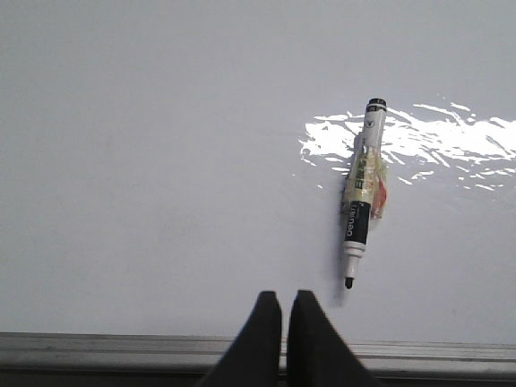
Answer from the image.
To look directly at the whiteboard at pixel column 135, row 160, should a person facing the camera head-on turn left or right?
right
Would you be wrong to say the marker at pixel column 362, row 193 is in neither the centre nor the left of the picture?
no
